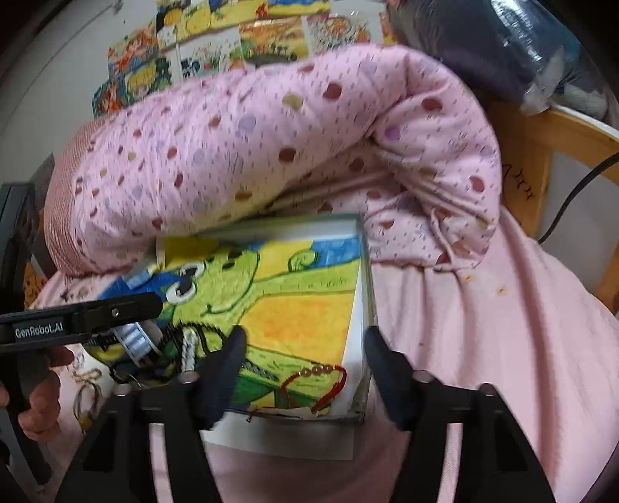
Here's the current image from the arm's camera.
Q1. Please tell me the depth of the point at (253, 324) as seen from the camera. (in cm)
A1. About 23.2 cm from the camera.

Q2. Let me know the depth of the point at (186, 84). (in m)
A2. I'd say 0.312 m.

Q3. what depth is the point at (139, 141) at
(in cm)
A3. Around 26.7 cm.

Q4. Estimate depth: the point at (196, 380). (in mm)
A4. Depth: 70 mm.

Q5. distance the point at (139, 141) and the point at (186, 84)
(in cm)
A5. Close to 16.4 cm.

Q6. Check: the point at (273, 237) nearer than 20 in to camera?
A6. Yes.

